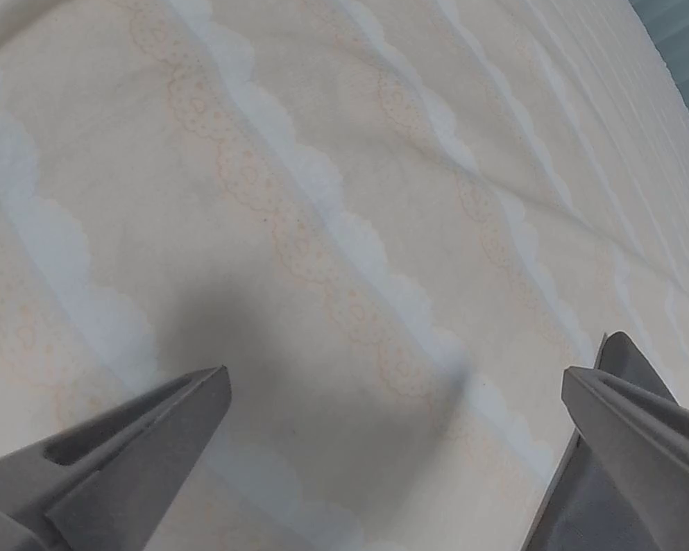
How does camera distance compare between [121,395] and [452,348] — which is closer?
[121,395]

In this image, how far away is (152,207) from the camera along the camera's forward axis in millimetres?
96

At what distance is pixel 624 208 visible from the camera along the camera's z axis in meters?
0.254

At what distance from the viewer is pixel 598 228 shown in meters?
0.218

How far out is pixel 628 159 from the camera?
28.4 cm

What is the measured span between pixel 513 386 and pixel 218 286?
0.133 meters

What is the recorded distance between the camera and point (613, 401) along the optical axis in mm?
68

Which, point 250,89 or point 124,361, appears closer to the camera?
point 124,361

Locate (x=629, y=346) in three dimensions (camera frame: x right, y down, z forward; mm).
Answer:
(181, 55, 192)

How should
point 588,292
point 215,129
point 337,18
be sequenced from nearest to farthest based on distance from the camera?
point 215,129 → point 337,18 → point 588,292

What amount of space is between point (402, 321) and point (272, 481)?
6.8cm

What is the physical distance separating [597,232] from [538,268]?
0.292ft

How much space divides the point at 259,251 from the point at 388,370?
0.060m

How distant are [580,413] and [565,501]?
0.390ft

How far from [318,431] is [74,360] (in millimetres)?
71

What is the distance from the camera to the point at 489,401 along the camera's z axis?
14.7 cm

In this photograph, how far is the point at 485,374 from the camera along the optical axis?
5.83 inches

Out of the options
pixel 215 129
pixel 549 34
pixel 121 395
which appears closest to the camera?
pixel 121 395

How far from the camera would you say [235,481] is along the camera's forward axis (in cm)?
9.6

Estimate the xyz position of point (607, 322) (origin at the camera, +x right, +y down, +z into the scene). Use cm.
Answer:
(17.4, 3.9, 20.6)

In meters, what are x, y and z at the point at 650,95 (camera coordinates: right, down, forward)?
(0.531, -0.292, 0.433)

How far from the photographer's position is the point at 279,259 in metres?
0.114

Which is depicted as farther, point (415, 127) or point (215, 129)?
point (415, 127)
